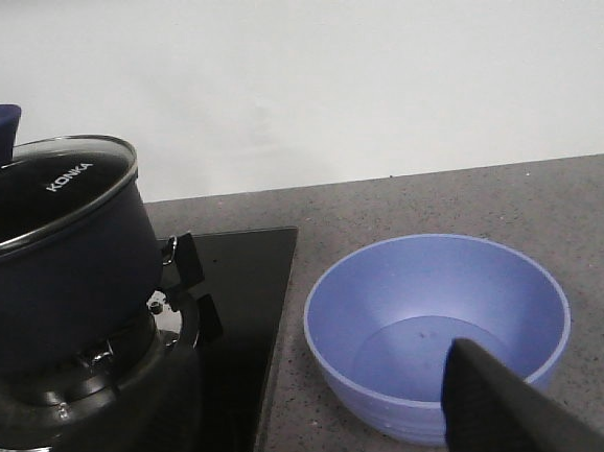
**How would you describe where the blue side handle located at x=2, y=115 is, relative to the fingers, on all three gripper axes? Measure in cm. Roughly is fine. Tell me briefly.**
About 20 cm left, 3 cm up and 23 cm forward.

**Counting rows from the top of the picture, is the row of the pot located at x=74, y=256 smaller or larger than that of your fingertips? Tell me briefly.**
The row number is smaller for the pot located at x=74, y=256.

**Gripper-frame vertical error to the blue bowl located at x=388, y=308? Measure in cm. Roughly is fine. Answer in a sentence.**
The TCP, moving up or down in the end effector's frame to center on the blue bowl located at x=388, y=308, needs to go 11 cm down.

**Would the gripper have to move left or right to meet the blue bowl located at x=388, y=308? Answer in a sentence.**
I'm going with right.

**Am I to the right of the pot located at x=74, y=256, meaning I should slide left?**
Yes

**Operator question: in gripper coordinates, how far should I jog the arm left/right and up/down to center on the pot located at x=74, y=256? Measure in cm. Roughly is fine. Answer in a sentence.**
The alignment correction needed for the pot located at x=74, y=256 in the tool frame is 14 cm left and 4 cm down.

